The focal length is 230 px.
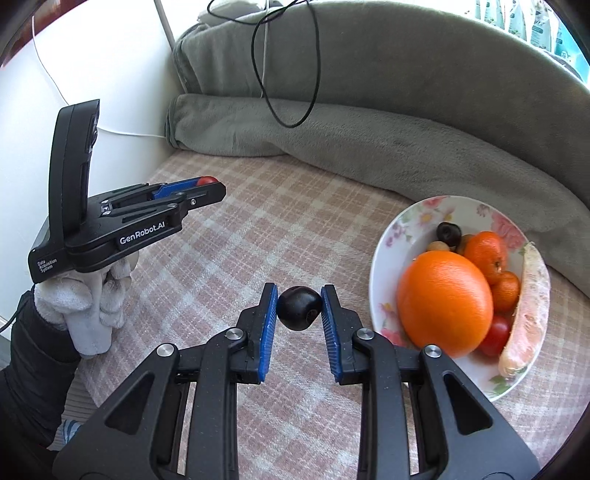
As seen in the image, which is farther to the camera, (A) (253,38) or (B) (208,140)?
(B) (208,140)

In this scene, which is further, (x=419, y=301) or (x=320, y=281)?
(x=320, y=281)

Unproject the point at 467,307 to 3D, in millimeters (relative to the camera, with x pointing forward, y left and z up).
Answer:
(95, -95, -41)

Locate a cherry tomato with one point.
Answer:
(496, 332)

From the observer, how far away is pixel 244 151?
303 millimetres

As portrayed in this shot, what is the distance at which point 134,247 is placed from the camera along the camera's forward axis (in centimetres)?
11.5

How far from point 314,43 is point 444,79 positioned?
141 mm

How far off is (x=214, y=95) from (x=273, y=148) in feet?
0.594

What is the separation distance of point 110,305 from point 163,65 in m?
0.411

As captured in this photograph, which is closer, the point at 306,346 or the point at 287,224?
the point at 306,346

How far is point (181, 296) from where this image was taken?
201 millimetres

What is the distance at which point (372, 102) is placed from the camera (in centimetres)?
21.1

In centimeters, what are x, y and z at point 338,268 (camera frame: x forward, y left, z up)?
(19.5, -3.7, -3.1)

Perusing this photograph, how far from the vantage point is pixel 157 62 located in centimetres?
26.9

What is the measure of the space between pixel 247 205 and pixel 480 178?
0.841 feet

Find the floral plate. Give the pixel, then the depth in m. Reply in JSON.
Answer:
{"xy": [417, 222], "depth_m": 0.175}

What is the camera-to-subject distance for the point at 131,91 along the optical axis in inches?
10.21

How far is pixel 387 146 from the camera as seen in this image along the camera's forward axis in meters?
0.199

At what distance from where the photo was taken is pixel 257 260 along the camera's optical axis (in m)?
0.213

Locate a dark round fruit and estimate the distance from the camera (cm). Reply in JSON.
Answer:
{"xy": [299, 308], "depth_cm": 10.8}

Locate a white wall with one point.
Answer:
(111,74)
